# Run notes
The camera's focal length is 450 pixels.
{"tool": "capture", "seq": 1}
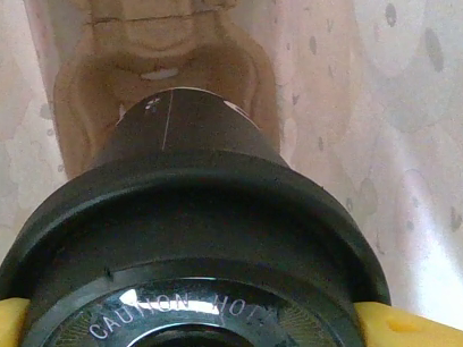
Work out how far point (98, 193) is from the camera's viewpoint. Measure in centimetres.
Roughly 8.0cm from the viewpoint.

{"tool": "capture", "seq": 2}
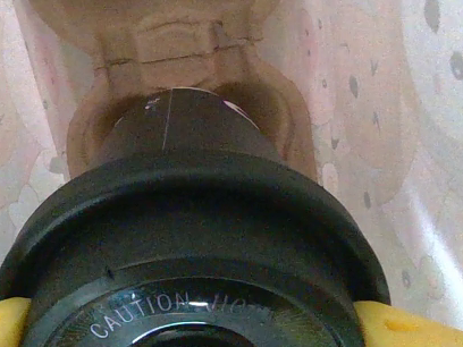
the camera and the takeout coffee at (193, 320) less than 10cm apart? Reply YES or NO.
YES.

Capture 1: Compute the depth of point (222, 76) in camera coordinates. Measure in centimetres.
I'd say 18.9cm.

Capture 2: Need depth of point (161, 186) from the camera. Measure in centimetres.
It's 8.0cm away.

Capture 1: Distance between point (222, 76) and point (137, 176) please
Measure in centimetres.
Straight line: 11.8cm.

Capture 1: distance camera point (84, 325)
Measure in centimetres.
It's roughly 7.0cm from the lens.

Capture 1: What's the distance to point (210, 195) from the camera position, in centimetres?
Around 8.2cm.

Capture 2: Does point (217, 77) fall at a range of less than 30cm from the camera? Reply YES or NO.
YES.

